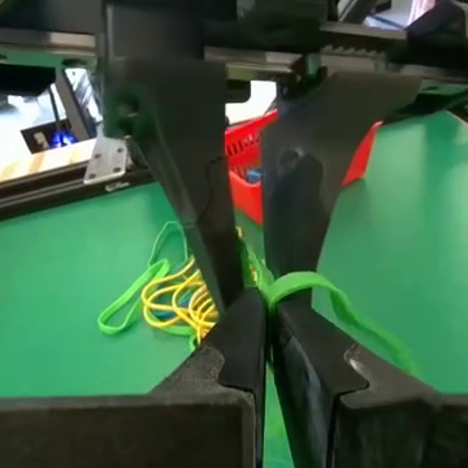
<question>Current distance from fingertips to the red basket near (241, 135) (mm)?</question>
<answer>366</answer>
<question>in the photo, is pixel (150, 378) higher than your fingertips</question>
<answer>no</answer>
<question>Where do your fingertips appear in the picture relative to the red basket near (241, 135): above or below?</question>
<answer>below</answer>
